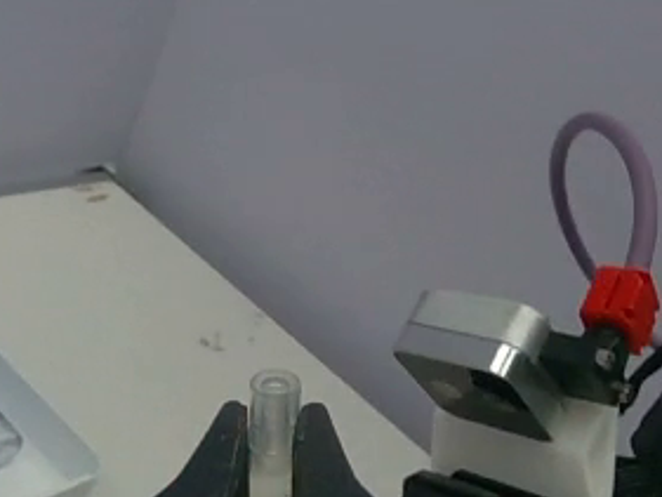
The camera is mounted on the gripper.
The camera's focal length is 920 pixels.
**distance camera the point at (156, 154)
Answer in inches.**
41.5in.

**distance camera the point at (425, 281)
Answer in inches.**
34.9in.

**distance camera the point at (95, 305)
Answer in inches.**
32.5in.

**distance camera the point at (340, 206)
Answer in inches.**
36.6in.

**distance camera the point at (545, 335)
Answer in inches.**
9.8in.

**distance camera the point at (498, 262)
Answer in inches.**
33.2in.

